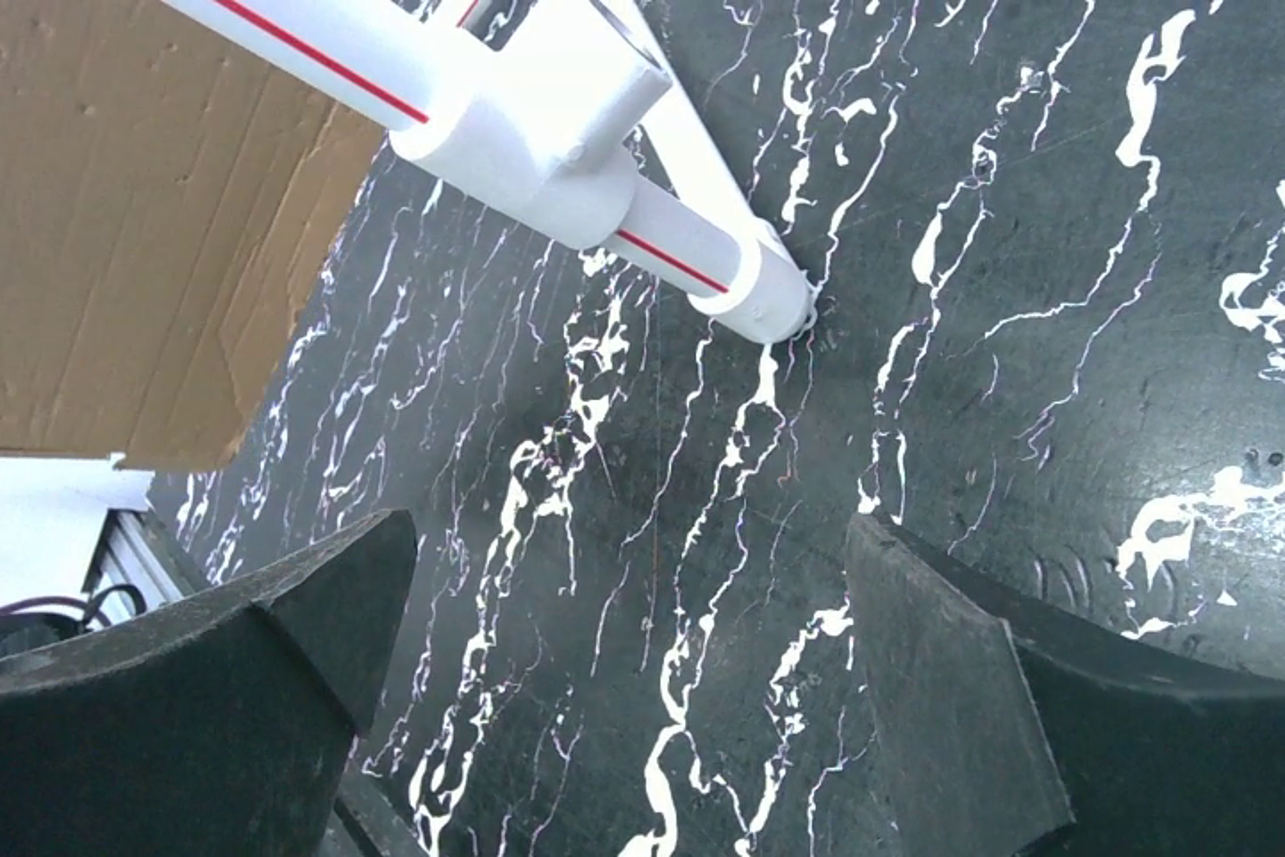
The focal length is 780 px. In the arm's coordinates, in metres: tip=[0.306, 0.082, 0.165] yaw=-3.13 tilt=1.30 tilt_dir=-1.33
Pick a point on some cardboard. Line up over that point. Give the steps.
Cardboard: pixel (136, 168)
Going straight down, the gripper lands at: (925, 605)
Gap right in the picture ≈ -0.260 m
Gap up in the picture ≈ 0.199 m
Picture right, in the arm's axes = (cos(yaw), sin(yaw)) = (cos(-3.13), sin(-3.13)) = (-1.000, -0.012)
Picture up, in the arm's axes = (-sin(yaw), cos(yaw)) = (0.012, -1.000)
Move = gap right · picture right + gap up · picture up = -0.260 · (-1.000, -0.012) + 0.199 · (0.012, -1.000) = (0.262, -0.196) m
Goal = tip + move = (0.306, 0.082) + (0.262, -0.196) = (0.568, -0.114) m
Length of the move = √(0.262² + (-0.196)²) = 0.327 m
Lined up before the move (within 0.02 m)? 0.327 ≥ 0.02, so no
